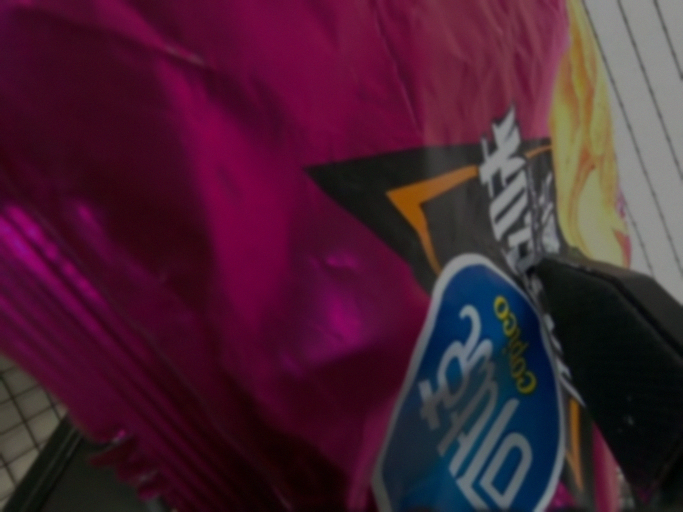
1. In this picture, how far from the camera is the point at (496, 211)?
95 mm
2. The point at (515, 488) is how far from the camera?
83 mm
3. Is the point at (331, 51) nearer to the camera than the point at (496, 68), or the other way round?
the point at (331, 51)
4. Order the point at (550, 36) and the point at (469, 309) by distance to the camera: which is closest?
the point at (469, 309)
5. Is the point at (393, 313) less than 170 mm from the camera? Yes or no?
yes
